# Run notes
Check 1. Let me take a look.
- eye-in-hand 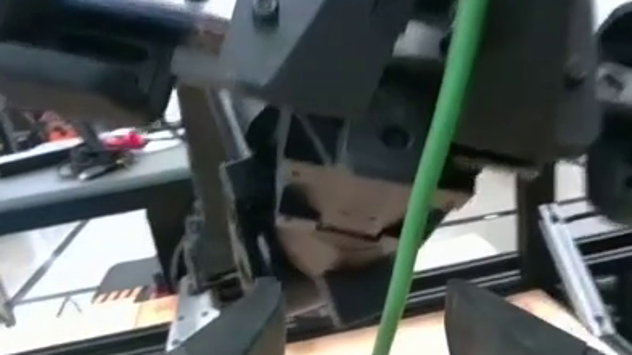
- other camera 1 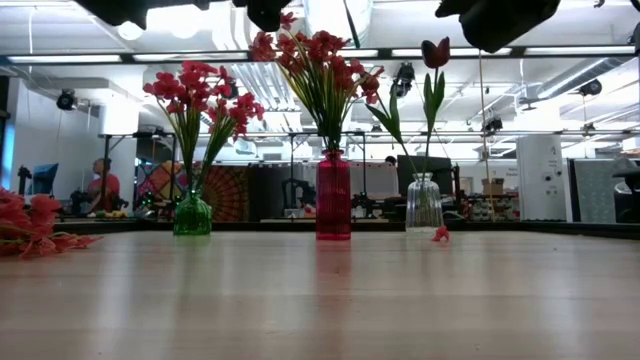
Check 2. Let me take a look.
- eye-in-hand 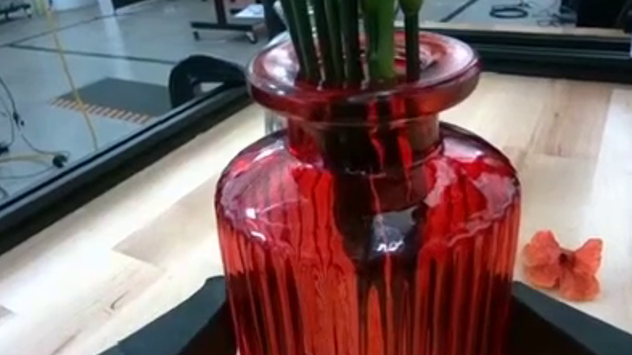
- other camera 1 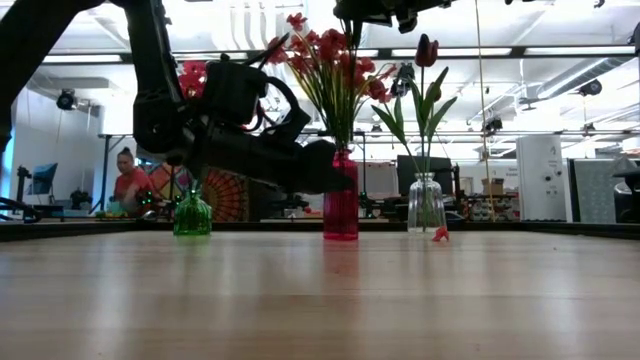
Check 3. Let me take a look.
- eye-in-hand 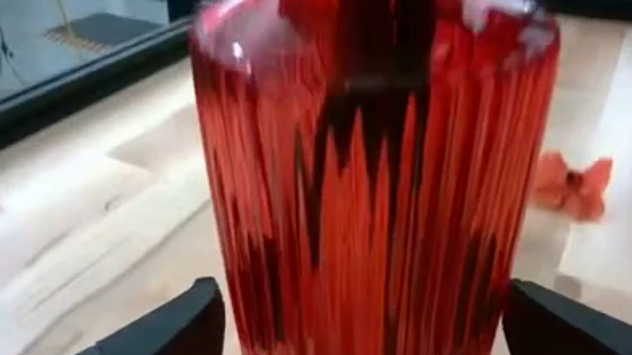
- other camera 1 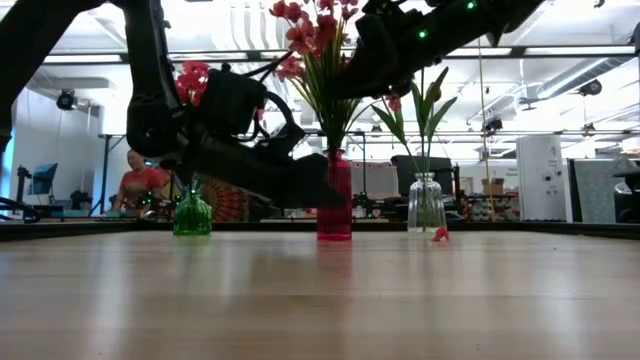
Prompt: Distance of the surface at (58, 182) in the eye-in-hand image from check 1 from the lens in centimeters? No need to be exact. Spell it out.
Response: Ninety-one centimetres

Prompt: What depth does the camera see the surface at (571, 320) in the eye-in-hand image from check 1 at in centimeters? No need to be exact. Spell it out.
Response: Fifty-five centimetres

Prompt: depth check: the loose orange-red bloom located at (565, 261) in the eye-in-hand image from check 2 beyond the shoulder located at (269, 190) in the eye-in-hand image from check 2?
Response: Yes

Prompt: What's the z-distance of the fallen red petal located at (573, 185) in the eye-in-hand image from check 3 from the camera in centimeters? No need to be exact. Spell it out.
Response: Twenty-two centimetres

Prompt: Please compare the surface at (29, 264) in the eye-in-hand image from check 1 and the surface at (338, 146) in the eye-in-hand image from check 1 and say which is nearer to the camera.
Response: The surface at (338, 146) in the eye-in-hand image from check 1

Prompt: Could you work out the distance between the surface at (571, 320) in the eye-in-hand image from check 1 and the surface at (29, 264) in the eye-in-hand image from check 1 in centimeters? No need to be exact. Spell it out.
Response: Three hundred fifty-four centimetres

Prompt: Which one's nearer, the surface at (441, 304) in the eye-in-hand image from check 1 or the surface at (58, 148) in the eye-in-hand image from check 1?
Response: The surface at (441, 304) in the eye-in-hand image from check 1

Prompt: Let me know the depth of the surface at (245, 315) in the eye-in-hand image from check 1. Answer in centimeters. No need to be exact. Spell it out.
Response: Eight centimetres

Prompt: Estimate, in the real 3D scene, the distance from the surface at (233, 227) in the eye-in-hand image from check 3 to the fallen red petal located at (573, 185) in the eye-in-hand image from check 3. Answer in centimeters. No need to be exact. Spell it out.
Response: Nineteen centimetres

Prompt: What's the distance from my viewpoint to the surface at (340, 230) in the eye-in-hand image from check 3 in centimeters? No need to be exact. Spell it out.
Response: Six centimetres

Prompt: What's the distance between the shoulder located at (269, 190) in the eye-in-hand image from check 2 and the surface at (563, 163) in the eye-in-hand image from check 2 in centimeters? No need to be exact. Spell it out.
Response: Twenty-eight centimetres

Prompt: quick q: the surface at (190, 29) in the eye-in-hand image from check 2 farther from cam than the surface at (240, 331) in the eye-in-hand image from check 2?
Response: Yes

